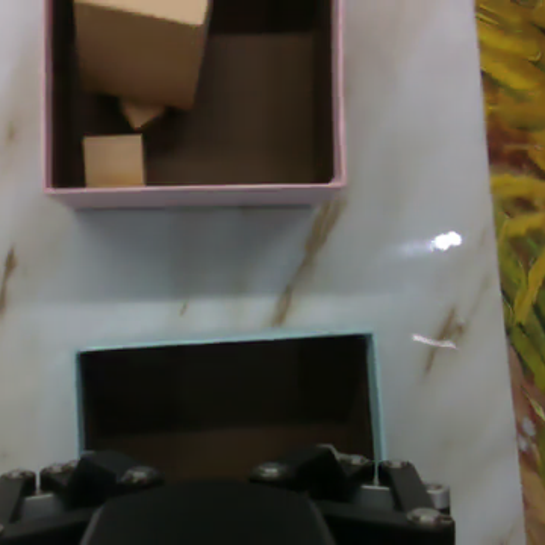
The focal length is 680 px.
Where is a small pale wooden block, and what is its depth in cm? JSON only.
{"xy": [114, 152], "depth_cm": 36.0}
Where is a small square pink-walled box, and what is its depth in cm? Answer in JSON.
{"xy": [246, 152], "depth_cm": 39.3}
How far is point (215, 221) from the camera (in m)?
0.393
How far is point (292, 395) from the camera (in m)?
0.388
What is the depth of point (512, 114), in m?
0.401
